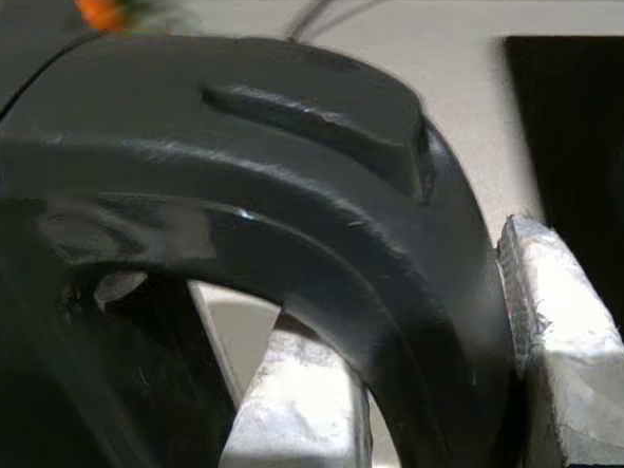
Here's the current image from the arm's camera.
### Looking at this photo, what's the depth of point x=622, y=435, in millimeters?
77 millimeters

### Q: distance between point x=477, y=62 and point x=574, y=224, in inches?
6.7 inches

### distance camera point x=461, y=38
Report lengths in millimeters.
564 millimeters

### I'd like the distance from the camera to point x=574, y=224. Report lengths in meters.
0.442 meters

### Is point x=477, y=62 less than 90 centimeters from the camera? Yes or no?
yes

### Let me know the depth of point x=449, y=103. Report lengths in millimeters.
519 millimeters

